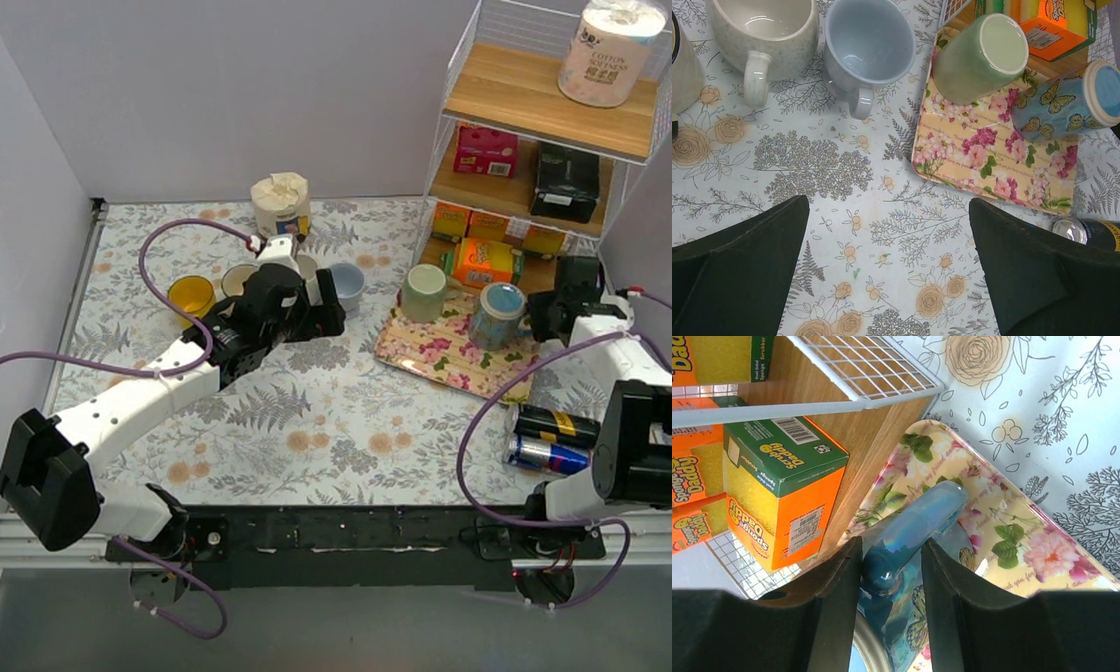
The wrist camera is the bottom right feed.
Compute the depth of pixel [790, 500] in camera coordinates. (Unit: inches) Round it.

About 8 in

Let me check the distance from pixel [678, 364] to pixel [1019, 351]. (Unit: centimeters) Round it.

About 22 cm

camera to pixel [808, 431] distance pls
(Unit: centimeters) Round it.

About 23 cm

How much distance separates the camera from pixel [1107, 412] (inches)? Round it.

About 6 in

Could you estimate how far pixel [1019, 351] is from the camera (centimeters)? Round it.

About 15 cm

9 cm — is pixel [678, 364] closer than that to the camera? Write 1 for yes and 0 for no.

0

